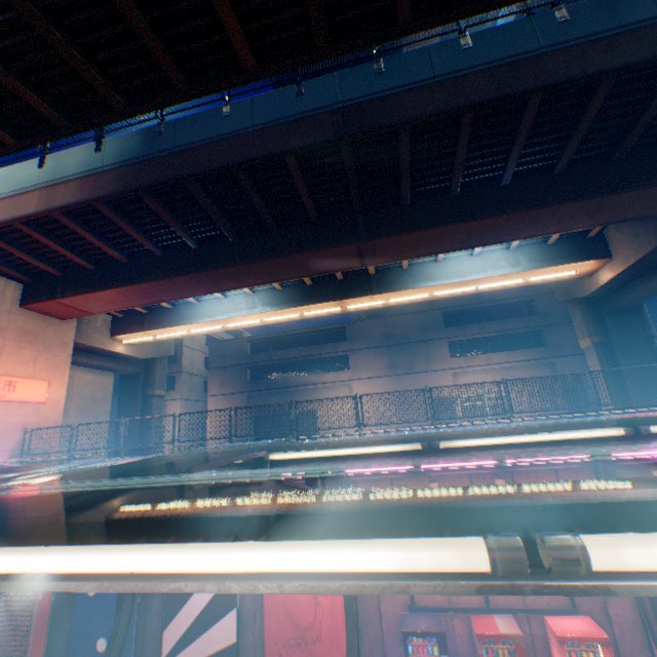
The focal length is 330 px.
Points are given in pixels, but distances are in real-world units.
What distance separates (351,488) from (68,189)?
1428 cm

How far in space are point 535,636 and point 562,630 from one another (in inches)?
46.9

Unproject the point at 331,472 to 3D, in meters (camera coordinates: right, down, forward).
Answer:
(0.08, 4.43, 10.09)

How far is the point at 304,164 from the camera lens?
10.8 metres

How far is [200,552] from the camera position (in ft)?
3.36

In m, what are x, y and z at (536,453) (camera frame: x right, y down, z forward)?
(4.18, 2.51, 6.61)

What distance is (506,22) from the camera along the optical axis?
22.4 metres

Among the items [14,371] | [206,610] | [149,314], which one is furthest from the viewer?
[149,314]

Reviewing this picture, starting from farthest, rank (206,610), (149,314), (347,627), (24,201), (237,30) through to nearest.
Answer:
1. (149,314)
2. (24,201)
3. (206,610)
4. (347,627)
5. (237,30)

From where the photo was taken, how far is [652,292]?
53.2ft

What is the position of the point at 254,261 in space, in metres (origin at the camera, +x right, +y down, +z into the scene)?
(-3.00, -2.71, 13.24)

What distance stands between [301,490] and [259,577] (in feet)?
17.7

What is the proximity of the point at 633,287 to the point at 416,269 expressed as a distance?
10609 mm

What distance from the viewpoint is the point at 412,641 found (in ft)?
28.6

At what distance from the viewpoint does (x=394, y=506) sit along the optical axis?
43.1 inches

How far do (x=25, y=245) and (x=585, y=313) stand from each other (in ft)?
93.6

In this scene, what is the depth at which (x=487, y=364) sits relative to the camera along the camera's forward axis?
30.3 m

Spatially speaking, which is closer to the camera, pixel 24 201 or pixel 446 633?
pixel 446 633

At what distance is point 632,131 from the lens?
10102mm

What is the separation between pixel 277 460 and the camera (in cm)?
487

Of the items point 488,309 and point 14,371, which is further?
point 488,309

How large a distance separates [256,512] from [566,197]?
46.0 ft
